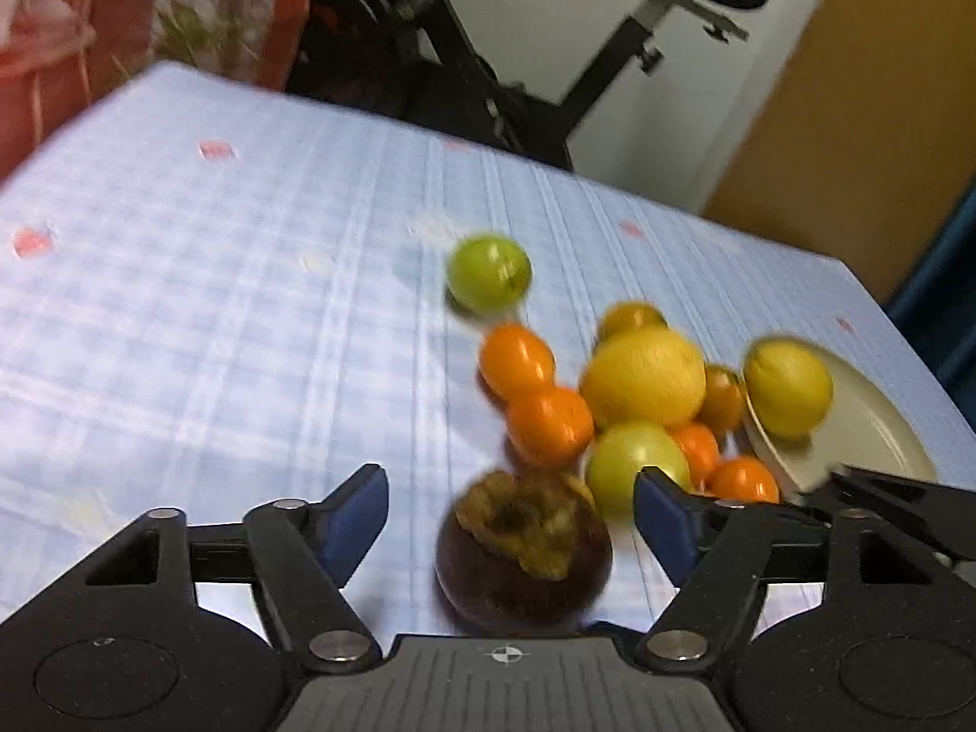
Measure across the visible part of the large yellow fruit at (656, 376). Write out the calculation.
Real size ≈ 6.3 cm
Edges: (580, 379), (705, 375)
Size in the image = √((705 - 580)² + (379 - 375)²) = 125 px
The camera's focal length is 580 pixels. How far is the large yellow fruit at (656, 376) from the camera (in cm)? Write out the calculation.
Distance from the camera = focal length · real size / size in the image = 580 · 6.3 / 125 = 29.2 cm
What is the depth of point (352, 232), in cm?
35.4
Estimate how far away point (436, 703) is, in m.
0.052
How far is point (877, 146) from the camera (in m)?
0.640
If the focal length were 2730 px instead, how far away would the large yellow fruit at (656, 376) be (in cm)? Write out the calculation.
Distance from the camera = focal length · real size / size in the image = 2730 · 6.3 / 125 = 137.6 cm
